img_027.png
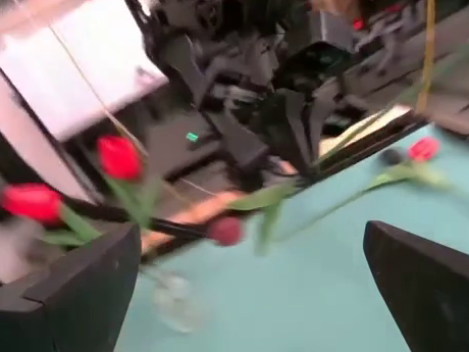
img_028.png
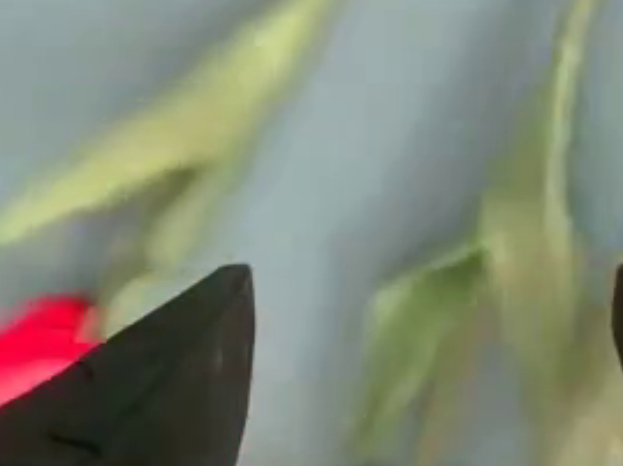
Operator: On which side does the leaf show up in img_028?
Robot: right
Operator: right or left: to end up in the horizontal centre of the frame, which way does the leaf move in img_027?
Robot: right
